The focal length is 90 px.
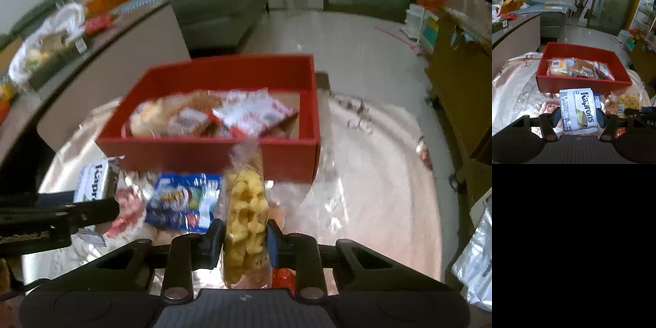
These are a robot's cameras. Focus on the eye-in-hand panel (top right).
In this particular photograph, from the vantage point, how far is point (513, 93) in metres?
0.244

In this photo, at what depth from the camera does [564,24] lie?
31.09 inches

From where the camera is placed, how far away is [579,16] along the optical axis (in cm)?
219.9

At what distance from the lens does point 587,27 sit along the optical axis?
1599 millimetres

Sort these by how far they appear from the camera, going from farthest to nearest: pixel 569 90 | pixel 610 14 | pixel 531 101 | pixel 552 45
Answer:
1. pixel 610 14
2. pixel 552 45
3. pixel 531 101
4. pixel 569 90

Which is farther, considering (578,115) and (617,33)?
(617,33)

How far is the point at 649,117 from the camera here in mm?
100

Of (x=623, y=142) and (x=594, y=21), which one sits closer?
(x=623, y=142)

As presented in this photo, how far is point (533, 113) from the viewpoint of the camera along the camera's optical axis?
22.2 cm

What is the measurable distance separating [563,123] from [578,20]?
234.6 cm

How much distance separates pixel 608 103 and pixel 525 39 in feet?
1.773

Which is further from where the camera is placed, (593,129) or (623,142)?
(593,129)

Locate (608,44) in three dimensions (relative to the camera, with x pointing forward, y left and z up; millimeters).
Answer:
(1235, -490, 560)

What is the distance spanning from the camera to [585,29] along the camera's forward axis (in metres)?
1.519

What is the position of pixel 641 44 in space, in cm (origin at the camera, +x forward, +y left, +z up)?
(65.7, -61.3, 36.1)

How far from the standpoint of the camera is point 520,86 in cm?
26.7

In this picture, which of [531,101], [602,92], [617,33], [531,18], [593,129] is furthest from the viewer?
[617,33]

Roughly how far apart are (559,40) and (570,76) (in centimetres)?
95.5

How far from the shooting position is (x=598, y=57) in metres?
0.396

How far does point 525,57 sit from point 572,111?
1.014ft

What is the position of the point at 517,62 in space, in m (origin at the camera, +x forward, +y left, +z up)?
(0.317, 0.221, 0.078)

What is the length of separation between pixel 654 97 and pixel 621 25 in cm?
164.9
